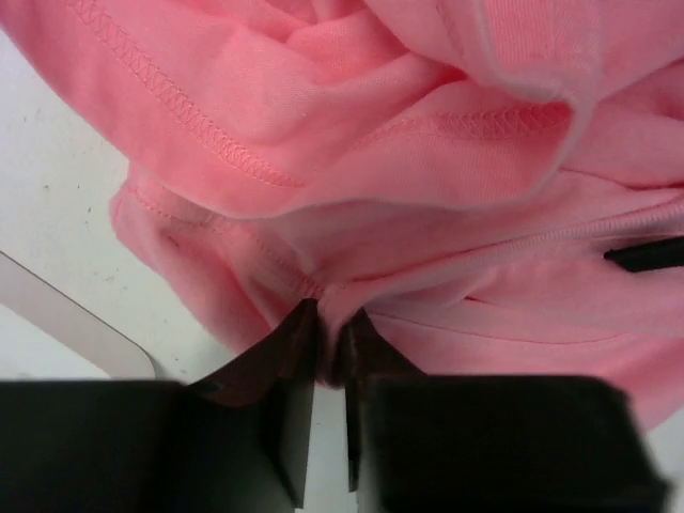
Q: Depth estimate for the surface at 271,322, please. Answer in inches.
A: I'd estimate 5.9 in.
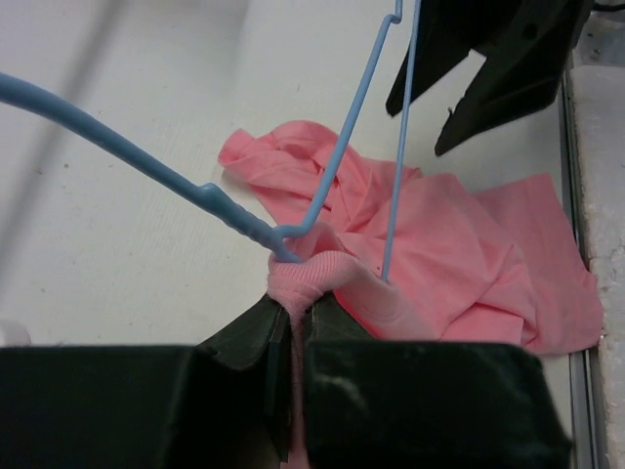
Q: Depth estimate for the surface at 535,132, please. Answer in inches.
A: I'd estimate 15.0 in.
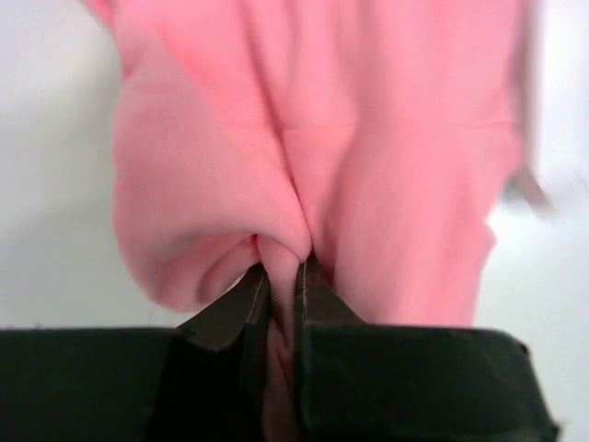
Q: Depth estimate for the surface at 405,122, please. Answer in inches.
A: I'd estimate 6.4 in.
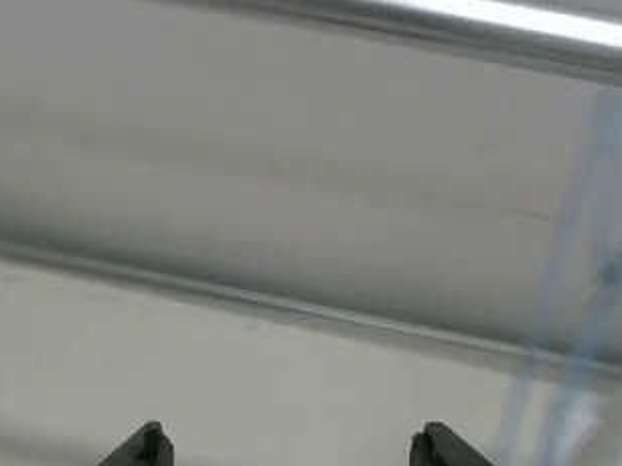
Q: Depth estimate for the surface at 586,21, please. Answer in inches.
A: I'd estimate 10.0 in.
